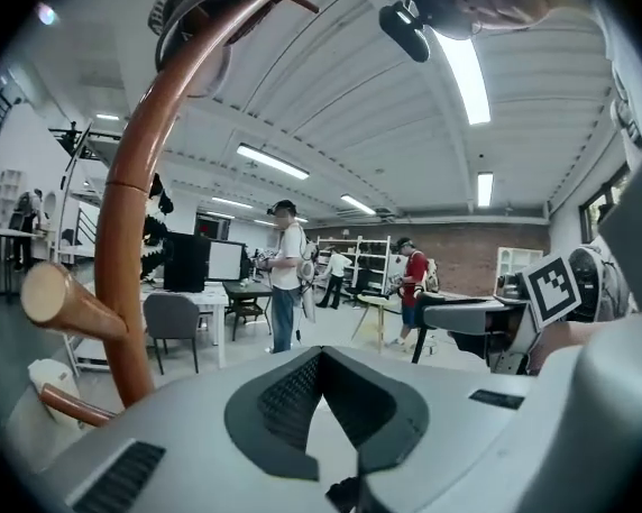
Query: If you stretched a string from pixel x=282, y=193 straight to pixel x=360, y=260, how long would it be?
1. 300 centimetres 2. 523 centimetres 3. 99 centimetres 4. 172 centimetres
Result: 1
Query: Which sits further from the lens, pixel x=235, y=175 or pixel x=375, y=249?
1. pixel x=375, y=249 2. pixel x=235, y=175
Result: 1
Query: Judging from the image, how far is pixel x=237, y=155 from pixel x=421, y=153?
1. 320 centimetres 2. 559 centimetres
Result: 1
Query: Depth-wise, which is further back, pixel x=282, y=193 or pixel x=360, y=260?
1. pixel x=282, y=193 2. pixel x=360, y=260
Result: 2
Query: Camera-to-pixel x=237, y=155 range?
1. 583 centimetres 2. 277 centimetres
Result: 2
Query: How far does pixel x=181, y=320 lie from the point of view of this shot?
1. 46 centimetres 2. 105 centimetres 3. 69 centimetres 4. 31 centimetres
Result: 2
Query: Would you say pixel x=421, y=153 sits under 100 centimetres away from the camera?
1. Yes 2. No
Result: 2
